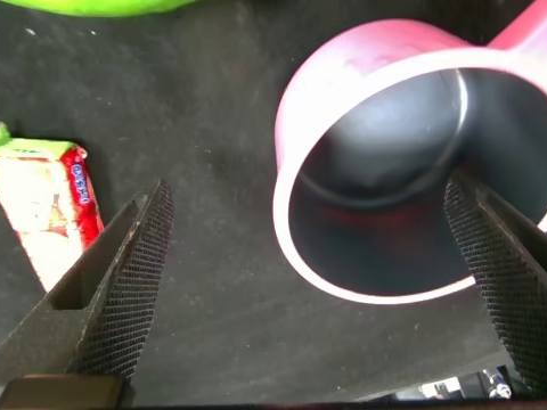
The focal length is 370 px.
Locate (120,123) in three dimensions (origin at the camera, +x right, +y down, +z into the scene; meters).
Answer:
(-0.057, -0.030, 0.137)

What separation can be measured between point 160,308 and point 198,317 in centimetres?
2.2

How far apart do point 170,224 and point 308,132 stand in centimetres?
5.7

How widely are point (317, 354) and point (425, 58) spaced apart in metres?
0.213

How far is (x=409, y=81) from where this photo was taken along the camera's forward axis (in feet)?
0.434

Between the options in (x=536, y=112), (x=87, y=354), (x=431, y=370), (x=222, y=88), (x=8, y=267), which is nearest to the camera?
(x=87, y=354)

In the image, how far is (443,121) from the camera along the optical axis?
14.3cm

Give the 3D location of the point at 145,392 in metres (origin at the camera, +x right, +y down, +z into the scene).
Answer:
(-0.090, 0.133, 0.260)

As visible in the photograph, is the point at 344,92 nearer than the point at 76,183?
Yes

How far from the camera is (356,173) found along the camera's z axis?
6.14 inches

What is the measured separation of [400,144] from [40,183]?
0.457 ft

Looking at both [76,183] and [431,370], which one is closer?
[76,183]

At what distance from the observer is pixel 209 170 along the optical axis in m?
0.151

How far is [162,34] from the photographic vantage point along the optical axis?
0.118m

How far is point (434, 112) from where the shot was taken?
0.140 meters

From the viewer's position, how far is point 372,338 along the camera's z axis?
0.237 metres

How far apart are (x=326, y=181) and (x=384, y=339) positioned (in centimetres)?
13.9

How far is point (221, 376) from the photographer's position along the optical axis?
0.831 ft

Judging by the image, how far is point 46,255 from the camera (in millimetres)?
155

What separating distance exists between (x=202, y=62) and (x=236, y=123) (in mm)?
25

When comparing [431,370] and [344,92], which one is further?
[431,370]

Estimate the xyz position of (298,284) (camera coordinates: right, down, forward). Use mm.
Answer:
(13, 43, 199)

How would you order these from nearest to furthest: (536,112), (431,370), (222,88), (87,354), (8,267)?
(87,354), (536,112), (222,88), (8,267), (431,370)
